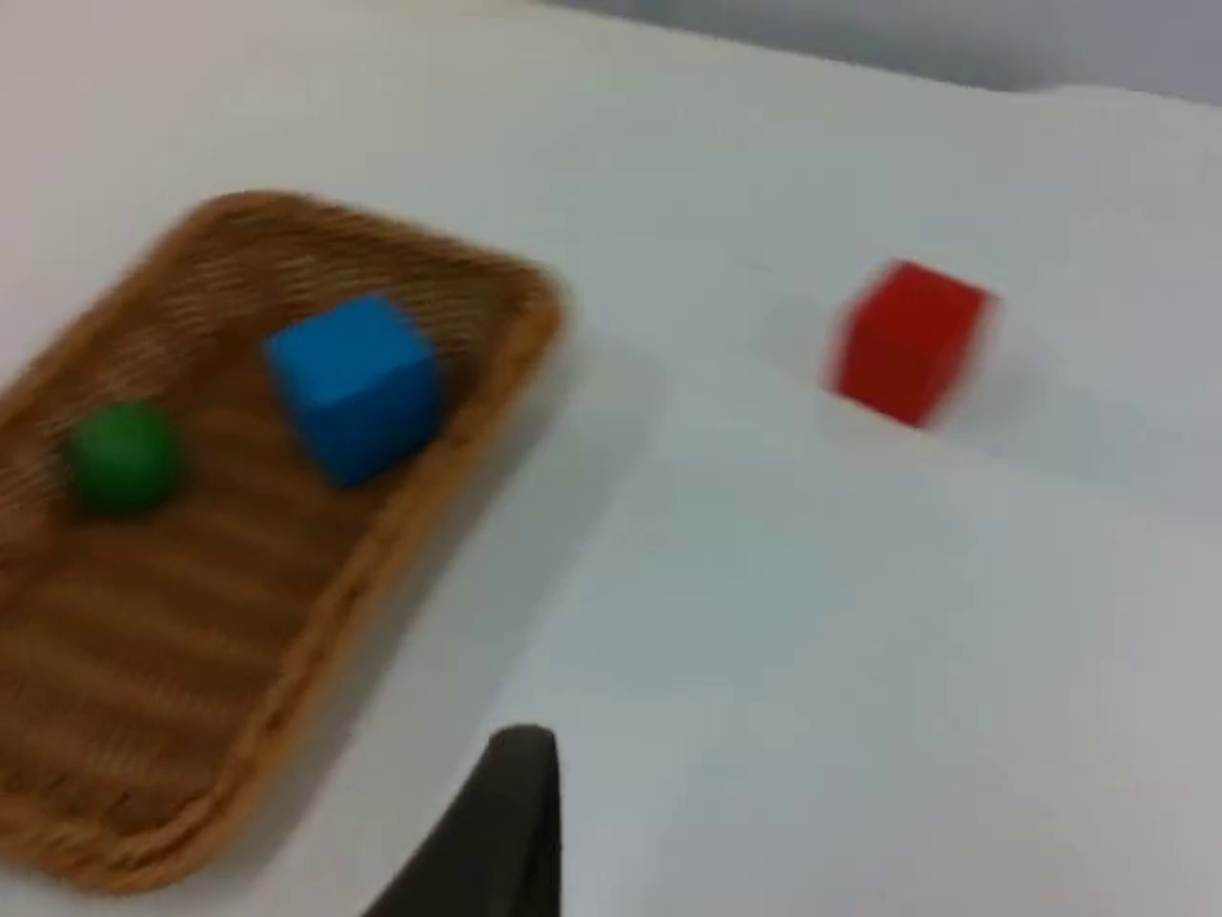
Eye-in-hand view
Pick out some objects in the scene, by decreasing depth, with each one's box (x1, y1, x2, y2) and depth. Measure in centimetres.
1. red cube: [834, 262, 993, 426]; 49.2 cm
2. green ball: [65, 401, 183, 516]; 46.3 cm
3. blue cube: [263, 296, 443, 487]; 45.7 cm
4. brown wicker basket: [0, 193, 559, 892]; 43.9 cm

